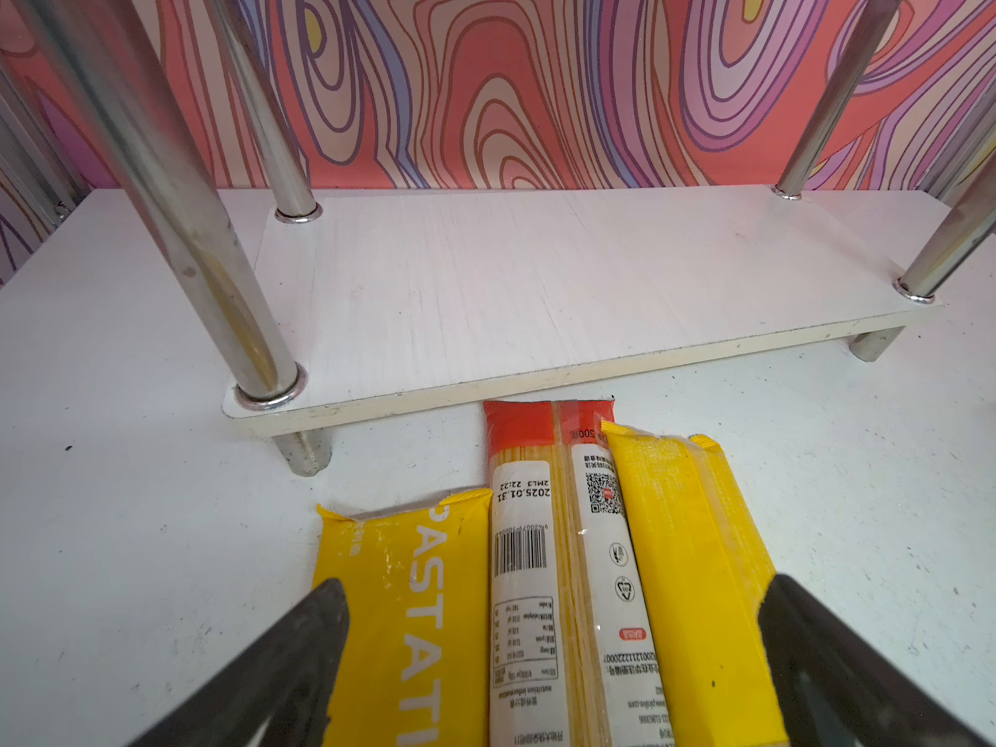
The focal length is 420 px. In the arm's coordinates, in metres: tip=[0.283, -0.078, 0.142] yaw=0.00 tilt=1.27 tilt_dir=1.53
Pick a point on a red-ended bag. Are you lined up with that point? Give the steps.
Red-ended bag: at (551, 517)
Going straight down, the gripper lands at: (515, 704)
Offset right in the image ≈ 0.015 m
Offset up in the image ≈ 0.074 m
Image right, in the arm's axes = (cos(yaw), sin(yaw)) = (cos(0.00), sin(0.00)) = (1.000, 0.000)
Image up, in the arm's axes = (-sin(yaw), cos(yaw)) = (0.000, 1.000)
Move = offset right × image right + offset up × image up = 0.015 × (1.000, 0.000) + 0.074 × (0.000, 1.000) = (0.015, 0.074) m
Target = tip + move = (0.283, -0.078) + (0.015, 0.074) = (0.298, -0.004) m
Distance to move = √(0.015² + 0.074²) = 0.076 m
Lined up (within 0.02 m)? 0.076 ≥ 0.02, so no
